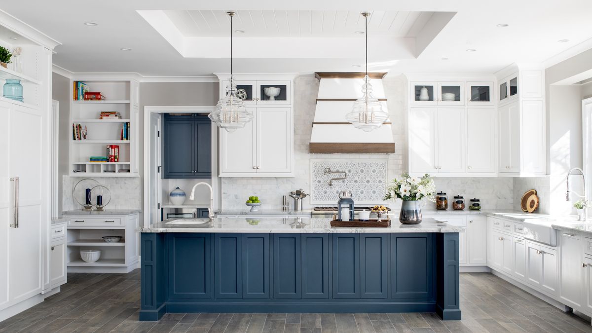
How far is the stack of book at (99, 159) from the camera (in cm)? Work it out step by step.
Edge pixels: (89, 159), (107, 159)
Physical size ≈ 26.5 cm
Size in pixels = 107 - 89 = 18 px
Focal length ≈ 430 px
Distance = focal length × physical size / size in pixels = 430 × 26.5 / 18 = 633.1 cm
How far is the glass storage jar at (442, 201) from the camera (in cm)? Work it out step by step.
Edge pixels: (441, 191), (442, 210)
Physical size ≈ 26.5 cm
Size in pixels = √((442 - 441)² + (210 - 191)²) = 19 px
Distance = focal length × physical size / size in pixels = 430 × 26.5 / 19 = 599.7 cm
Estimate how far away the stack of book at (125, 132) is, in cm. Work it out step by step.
Edge pixels: (125, 122), (124, 140)
Physical size ≈ 25.5 cm
Size in pixels = √((125 - 124)² + (140 - 122)²) = 18 px
Distance = focal length × physical size / size in pixels = 430 × 25.5 / 18 = 609.2 cm
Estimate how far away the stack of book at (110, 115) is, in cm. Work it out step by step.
Edge pixels: (99, 115), (121, 115)
Physical size ≈ 30.8 cm
Size in pixels = 121 - 99 = 22 px
Distance = focal length × physical size / size in pixels = 430 × 30.8 / 22 = 602.0 cm
